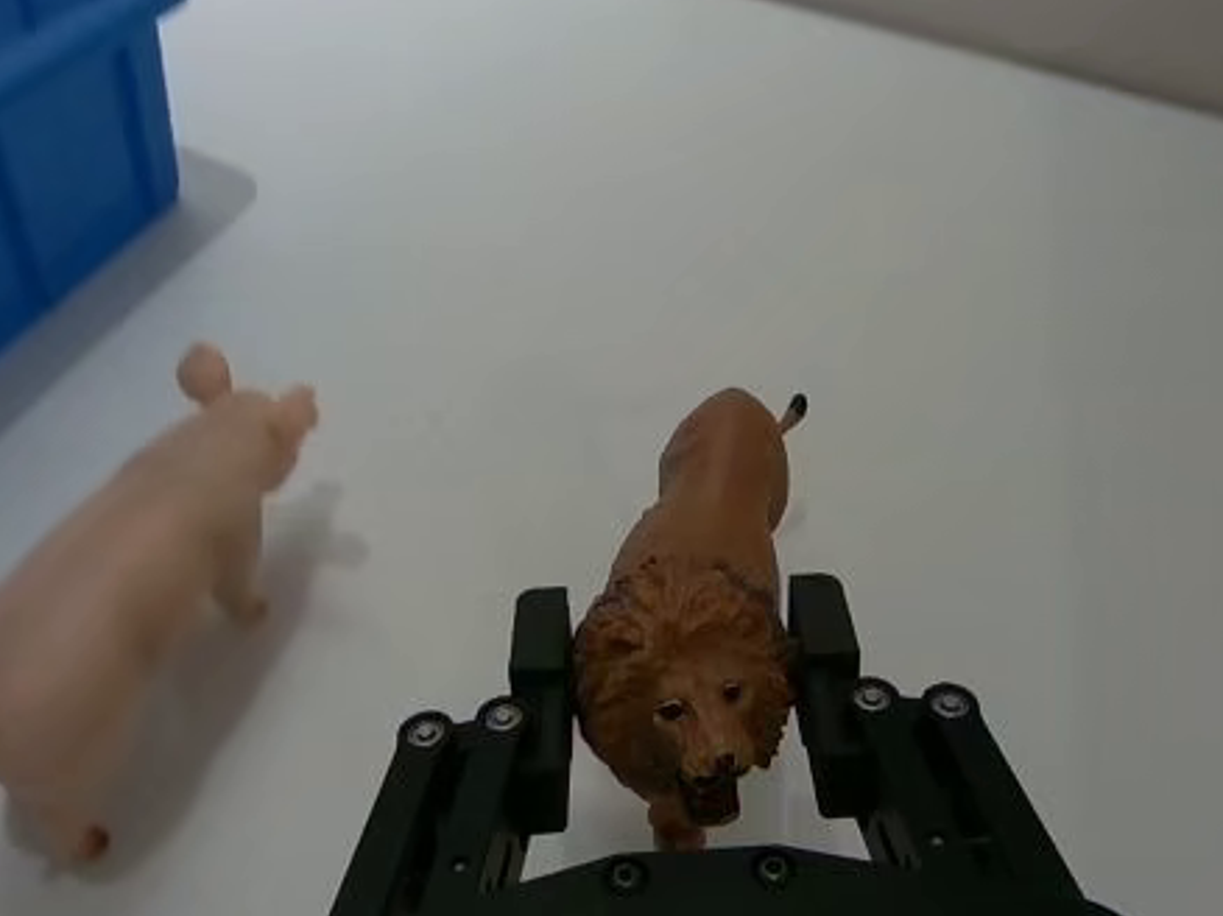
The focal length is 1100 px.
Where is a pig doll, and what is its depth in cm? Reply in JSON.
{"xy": [43, 674], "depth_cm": 16.5}
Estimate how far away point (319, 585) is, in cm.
23.6
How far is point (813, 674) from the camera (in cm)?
15.4
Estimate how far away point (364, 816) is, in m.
0.201
